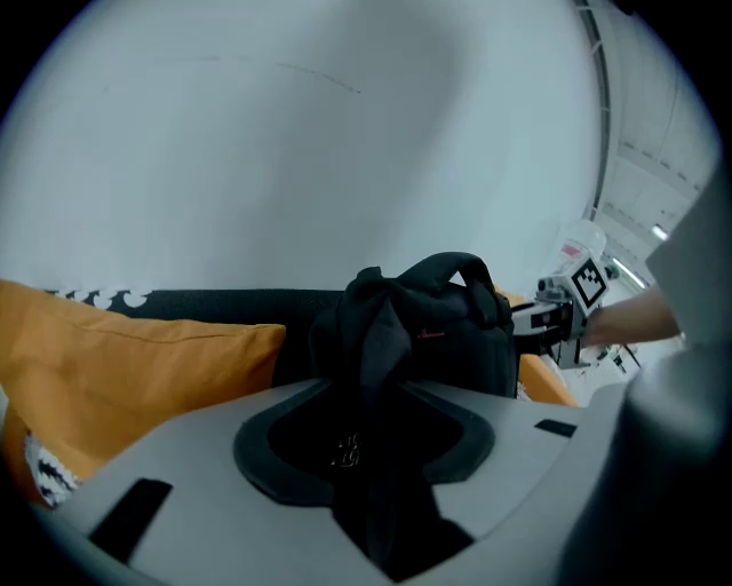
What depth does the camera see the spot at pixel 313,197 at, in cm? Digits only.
18.1
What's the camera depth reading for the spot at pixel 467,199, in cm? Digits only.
27.7
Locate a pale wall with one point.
287,139
